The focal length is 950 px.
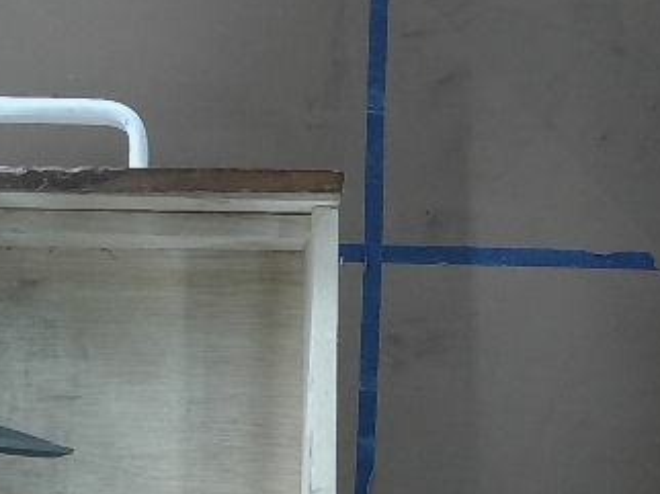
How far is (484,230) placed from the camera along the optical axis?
529 millimetres

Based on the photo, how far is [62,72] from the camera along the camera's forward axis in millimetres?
510

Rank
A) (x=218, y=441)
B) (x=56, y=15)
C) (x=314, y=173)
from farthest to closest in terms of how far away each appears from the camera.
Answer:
(x=56, y=15) > (x=218, y=441) > (x=314, y=173)

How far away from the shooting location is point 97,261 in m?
0.402

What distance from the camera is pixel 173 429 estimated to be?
395 mm

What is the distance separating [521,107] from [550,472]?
0.199 meters

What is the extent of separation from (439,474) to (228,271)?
0.193m

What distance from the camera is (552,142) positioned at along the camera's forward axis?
533 millimetres

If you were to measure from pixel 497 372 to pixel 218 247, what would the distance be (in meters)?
0.200

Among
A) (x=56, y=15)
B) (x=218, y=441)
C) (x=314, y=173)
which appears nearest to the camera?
(x=314, y=173)

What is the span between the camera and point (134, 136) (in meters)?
0.374

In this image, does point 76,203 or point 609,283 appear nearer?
point 76,203

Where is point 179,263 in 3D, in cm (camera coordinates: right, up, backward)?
(-6.5, -0.7, -40.5)

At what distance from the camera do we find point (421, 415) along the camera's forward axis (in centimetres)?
52.3

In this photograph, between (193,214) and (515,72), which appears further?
(515,72)

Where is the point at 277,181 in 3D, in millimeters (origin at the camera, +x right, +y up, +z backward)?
(-19, 24, -346)

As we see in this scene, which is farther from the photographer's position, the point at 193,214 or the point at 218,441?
the point at 218,441

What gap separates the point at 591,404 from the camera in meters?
0.532

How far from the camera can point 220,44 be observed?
0.518 meters

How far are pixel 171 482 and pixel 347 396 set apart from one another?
150mm

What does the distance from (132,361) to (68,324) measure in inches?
1.24

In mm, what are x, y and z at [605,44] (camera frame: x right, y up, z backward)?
(148, 109, -537)

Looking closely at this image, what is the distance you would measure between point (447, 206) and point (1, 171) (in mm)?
264
